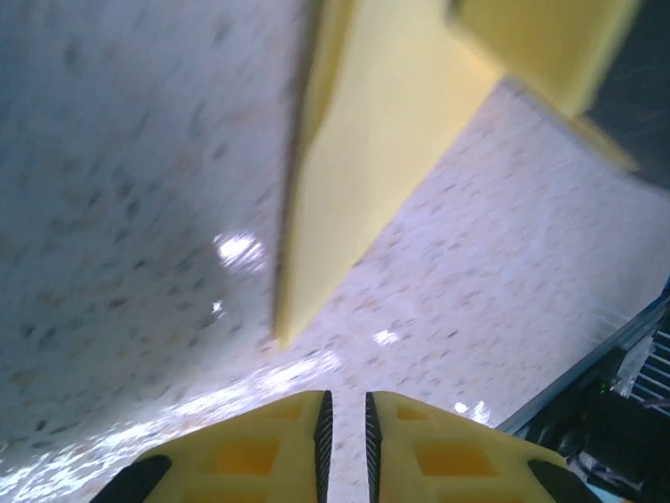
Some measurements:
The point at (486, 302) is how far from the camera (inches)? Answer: 7.5 inches.
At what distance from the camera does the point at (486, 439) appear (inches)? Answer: 2.7 inches.
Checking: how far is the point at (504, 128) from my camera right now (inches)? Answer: 5.8 inches.
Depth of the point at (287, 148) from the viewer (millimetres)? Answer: 94 millimetres.
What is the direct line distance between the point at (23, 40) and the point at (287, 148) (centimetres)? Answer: 4.8 centimetres.
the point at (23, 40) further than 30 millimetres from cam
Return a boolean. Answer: True
